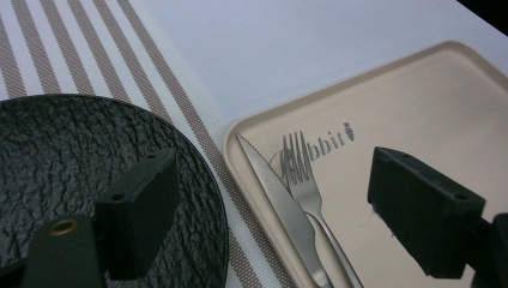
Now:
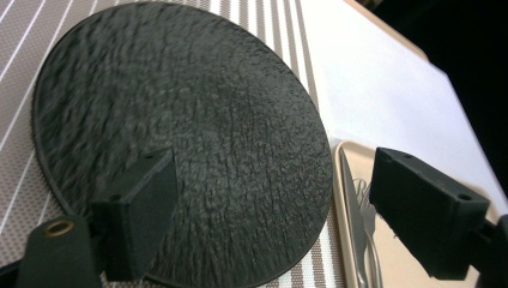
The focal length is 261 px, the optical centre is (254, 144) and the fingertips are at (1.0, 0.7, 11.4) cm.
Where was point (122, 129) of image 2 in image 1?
out of view
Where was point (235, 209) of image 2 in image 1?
out of view
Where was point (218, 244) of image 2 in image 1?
out of view
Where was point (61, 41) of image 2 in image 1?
out of view
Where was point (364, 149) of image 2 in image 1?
[270, 112]
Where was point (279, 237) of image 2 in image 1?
out of view
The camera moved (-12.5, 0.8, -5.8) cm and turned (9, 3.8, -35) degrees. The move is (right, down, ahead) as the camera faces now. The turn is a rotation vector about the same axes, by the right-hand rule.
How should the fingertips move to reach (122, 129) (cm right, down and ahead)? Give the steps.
In image 1: out of view, so can't triangulate
Depth by eye ≈ 15.1 cm
Right of the camera = (x - centre x) × depth / focal length = (122 - 254) × 15.1 / 261 = -7.6 cm
Down from the camera = (y - centre y) × depth / focal length = (129 - 144) × 15.1 / 261 = -0.9 cm
Offset = (right, down, depth) - fingertips = (-7.6, -0.9, 15.1) - (1.0, 0.7, 11.4) = (-8.6, -1.6, 3.7) cm
Between the fingers? no
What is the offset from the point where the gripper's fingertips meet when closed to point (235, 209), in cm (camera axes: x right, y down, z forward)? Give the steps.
In image 1: out of view, so can't triangulate
Depth by eye ≈ 17.4 cm
Right of the camera = (x - centre x) × depth / focal length = (235 - 254) × 17.4 / 261 = -1.3 cm
Down from the camera = (y - centre y) × depth / focal length = (209 - 144) × 17.4 / 261 = 4.3 cm
Offset = (right, down, depth) - fingertips = (-1.3, 4.3, 17.4) - (1.0, 0.7, 11.4) = (-2.3, 3.6, 6.0) cm
Between the fingers? no
